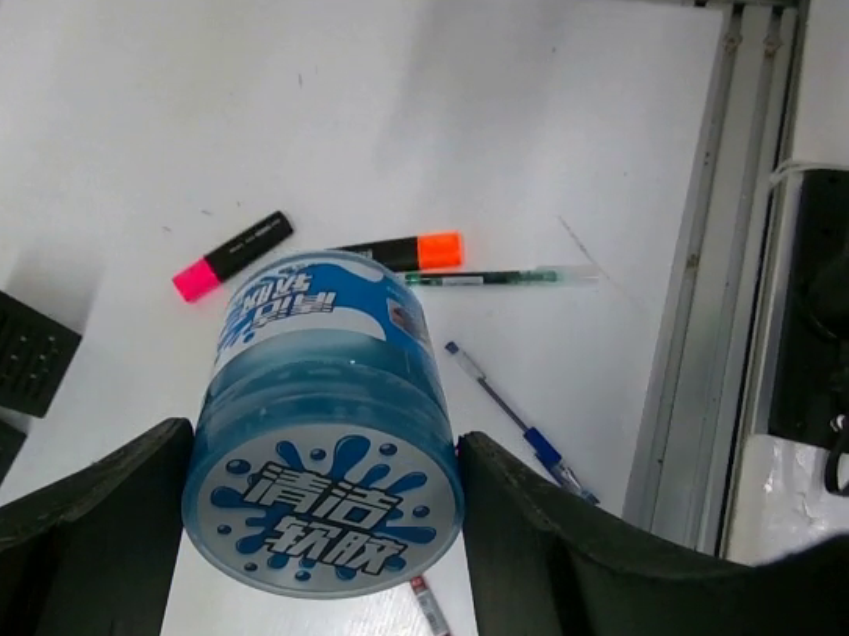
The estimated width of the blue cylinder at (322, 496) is 0.056 meters.
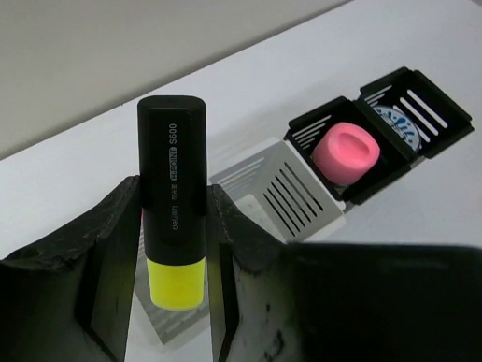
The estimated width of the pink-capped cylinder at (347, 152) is 0.046 meters.
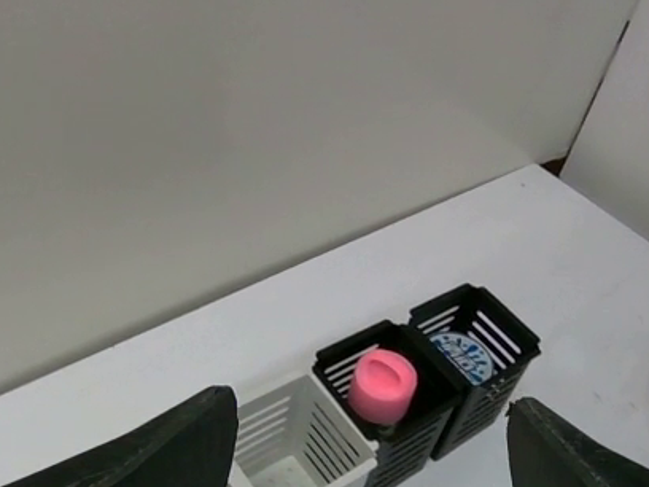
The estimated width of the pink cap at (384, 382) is 0.039 meters.
